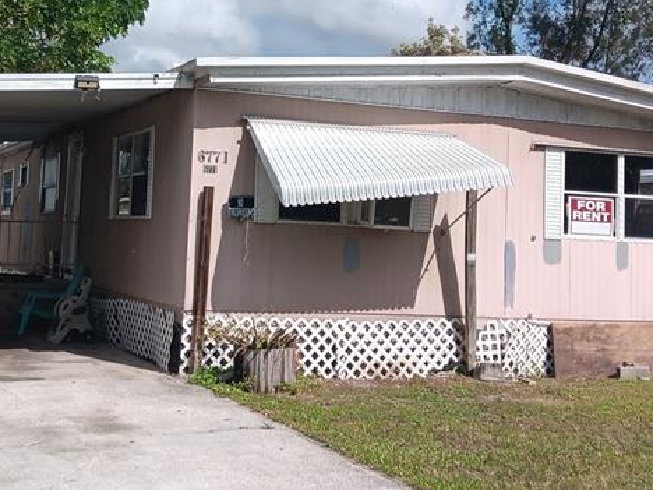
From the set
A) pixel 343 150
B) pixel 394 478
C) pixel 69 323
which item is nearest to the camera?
pixel 394 478

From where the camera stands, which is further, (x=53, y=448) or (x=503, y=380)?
(x=503, y=380)

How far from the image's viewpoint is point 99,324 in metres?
15.0

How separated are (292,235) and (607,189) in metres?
4.15

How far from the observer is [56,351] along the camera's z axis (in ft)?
45.2

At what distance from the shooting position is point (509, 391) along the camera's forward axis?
12.3 metres

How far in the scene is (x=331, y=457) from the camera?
865cm

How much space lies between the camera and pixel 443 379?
1289cm

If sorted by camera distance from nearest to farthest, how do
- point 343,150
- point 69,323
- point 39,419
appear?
point 39,419 → point 343,150 → point 69,323

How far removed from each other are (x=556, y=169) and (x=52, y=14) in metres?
10.8

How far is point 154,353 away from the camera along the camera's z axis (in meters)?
12.8

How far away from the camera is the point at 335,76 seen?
12277 mm

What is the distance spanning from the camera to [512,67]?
13090 mm

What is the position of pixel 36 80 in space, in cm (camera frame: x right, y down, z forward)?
(-298, -169, 1167)

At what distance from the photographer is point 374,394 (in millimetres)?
11637

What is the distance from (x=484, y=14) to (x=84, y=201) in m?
28.0

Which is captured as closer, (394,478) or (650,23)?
(394,478)

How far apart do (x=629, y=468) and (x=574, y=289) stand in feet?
18.0

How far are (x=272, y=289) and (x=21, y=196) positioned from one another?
11603 mm

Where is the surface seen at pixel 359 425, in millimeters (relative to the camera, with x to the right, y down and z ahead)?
(263, 1486, 9871)

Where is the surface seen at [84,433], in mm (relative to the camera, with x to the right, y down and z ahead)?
(-1891, 1464, 9096)

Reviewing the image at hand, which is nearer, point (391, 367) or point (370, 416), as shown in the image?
point (370, 416)

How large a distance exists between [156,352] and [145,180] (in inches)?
86.2
